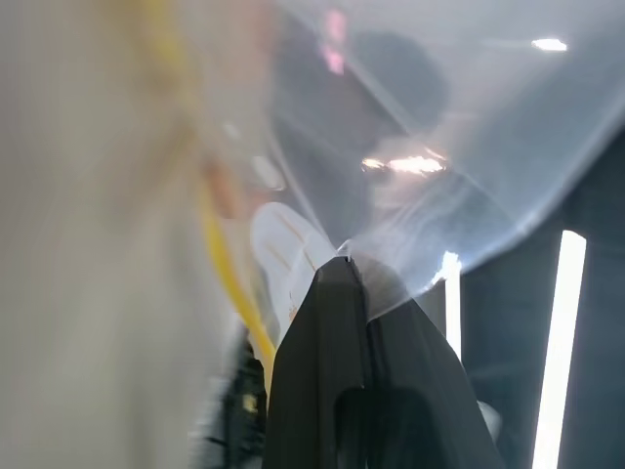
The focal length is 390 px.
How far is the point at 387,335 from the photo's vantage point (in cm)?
6.6

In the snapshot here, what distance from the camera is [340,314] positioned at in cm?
7.0

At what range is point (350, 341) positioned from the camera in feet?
0.212

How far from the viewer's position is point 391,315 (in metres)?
0.070

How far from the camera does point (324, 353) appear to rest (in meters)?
0.064

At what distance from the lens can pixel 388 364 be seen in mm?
61

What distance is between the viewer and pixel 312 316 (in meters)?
0.073

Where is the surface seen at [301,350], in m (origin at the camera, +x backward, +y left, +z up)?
(-0.068, 0.002, -0.020)

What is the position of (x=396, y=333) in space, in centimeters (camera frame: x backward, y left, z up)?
(-6.6, -1.5, -1.7)

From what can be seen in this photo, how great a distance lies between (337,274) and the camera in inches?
3.24

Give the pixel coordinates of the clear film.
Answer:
(439,147)
